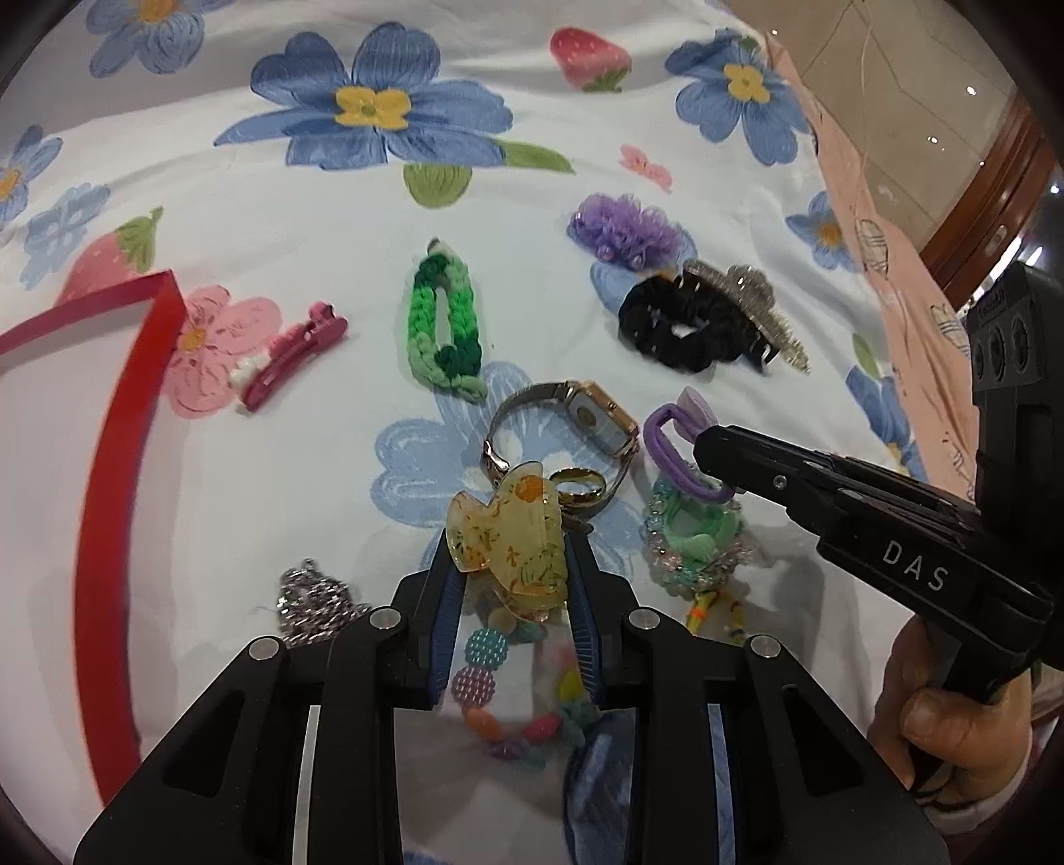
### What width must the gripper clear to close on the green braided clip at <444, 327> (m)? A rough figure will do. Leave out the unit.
0.03

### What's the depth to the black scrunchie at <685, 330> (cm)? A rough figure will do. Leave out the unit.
22

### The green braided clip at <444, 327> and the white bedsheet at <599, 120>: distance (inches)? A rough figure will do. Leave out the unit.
17

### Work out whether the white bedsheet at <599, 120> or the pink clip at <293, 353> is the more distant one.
white bedsheet

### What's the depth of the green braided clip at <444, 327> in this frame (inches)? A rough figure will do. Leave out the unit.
7

